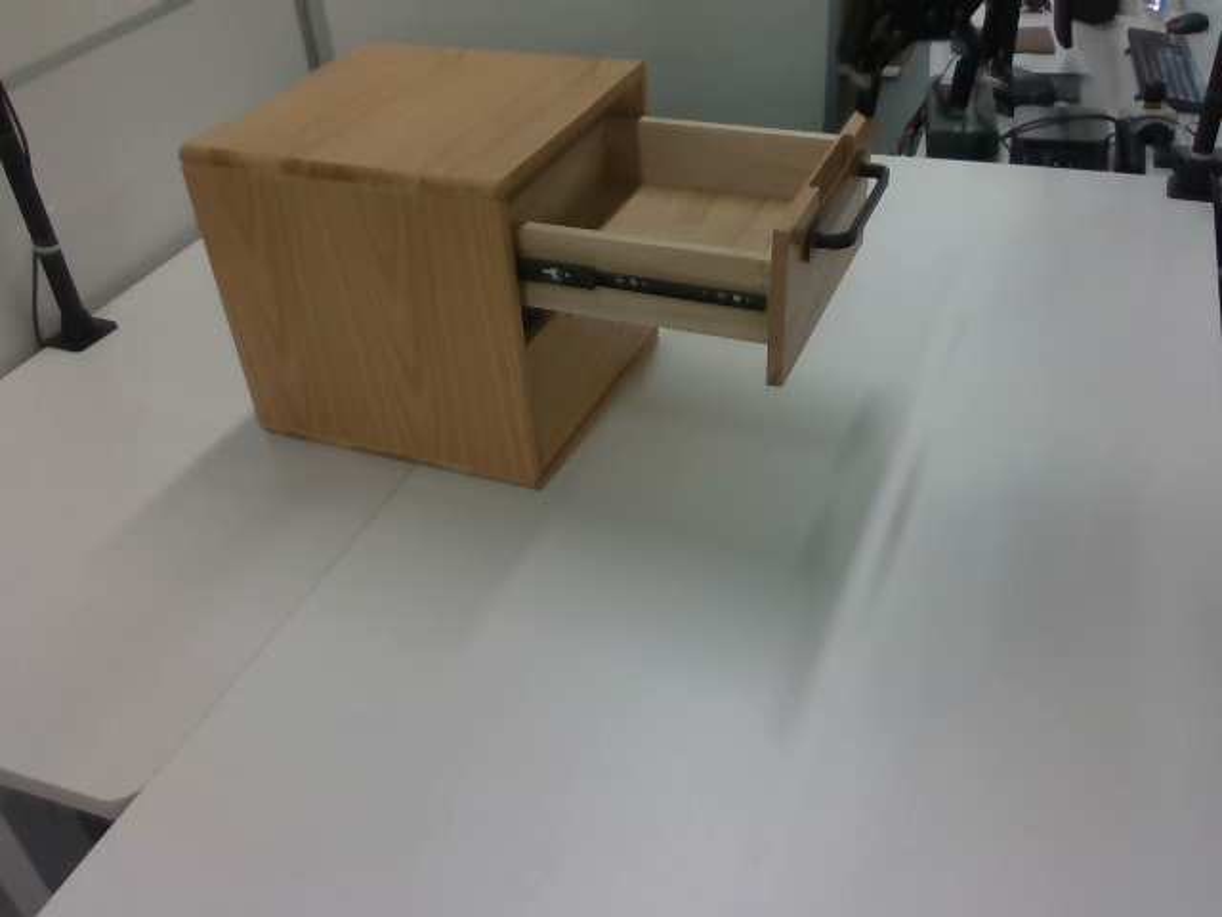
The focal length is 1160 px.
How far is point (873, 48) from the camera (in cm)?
96.2
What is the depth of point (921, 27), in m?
0.94
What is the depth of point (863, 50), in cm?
93.7
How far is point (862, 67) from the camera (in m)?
0.95
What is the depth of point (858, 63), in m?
0.94
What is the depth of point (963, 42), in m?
0.96
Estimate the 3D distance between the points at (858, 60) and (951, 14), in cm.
8.4
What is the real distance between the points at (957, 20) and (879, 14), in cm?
7.0
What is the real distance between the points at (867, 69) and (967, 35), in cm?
8.6
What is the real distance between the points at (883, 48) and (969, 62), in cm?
9.0
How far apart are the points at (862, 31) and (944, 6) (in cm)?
7.4
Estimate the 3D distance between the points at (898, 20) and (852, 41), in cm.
3.9
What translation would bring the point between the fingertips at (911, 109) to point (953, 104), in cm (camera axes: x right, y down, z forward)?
3.9, -0.8, 1.1
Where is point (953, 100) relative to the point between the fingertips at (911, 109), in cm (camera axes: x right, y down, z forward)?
3.9, -1.1, 1.0
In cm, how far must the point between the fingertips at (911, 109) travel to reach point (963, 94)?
4.5
